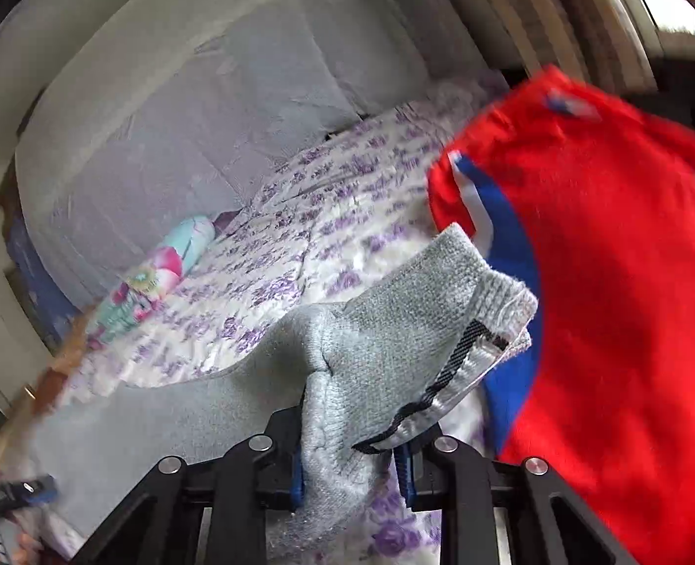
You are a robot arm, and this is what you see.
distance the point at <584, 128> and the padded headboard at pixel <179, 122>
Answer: 41.3 inches.
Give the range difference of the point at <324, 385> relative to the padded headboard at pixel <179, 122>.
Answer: -27.3 inches.
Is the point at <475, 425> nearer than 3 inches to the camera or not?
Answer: No.
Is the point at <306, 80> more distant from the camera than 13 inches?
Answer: Yes.
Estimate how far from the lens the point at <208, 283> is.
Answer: 24.4 inches.
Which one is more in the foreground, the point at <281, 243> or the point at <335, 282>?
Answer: The point at <335, 282>.
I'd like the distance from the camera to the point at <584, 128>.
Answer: 7.3 inches.
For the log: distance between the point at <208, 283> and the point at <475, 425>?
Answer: 24.4 inches.
